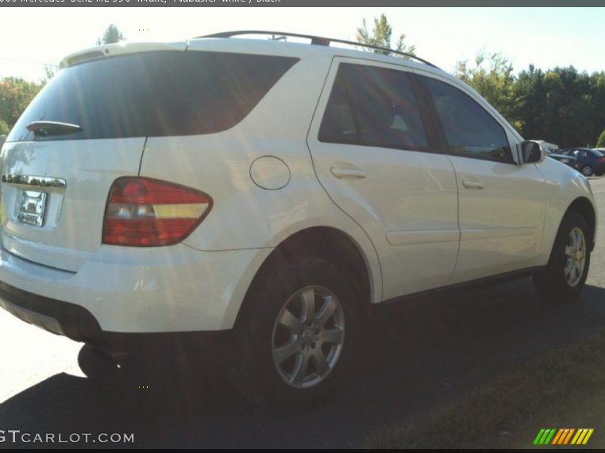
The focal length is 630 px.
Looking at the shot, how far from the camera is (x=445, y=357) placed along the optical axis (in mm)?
4314

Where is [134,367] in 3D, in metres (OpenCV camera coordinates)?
(-1.06, 0.89, 3.98)

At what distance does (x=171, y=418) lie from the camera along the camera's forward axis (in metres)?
3.28

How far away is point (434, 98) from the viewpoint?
4.42 metres

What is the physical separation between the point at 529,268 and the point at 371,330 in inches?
57.5

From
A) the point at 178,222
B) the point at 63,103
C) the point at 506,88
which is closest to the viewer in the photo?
the point at 178,222

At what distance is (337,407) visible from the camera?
11.3 ft

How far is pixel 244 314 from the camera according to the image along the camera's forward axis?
3.05 meters

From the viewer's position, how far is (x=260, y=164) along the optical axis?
3.10 metres

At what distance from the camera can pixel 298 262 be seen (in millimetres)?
3253

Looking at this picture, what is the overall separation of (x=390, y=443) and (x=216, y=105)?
1.81 m

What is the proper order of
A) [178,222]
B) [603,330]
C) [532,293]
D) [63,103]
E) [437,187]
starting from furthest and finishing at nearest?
[532,293] → [603,330] → [437,187] → [63,103] → [178,222]

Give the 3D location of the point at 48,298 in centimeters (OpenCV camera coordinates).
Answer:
(-120, 34, 299)

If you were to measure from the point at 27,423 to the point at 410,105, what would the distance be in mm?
2955

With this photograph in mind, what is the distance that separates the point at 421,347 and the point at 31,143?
2896mm

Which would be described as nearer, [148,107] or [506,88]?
[148,107]

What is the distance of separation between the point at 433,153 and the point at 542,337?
1700 mm

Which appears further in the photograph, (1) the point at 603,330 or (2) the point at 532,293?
(2) the point at 532,293

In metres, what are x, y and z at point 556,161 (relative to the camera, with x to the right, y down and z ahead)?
(2.30, -0.59, 5.74)

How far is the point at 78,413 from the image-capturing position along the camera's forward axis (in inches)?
130

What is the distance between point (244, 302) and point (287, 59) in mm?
1363

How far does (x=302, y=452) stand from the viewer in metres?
2.92
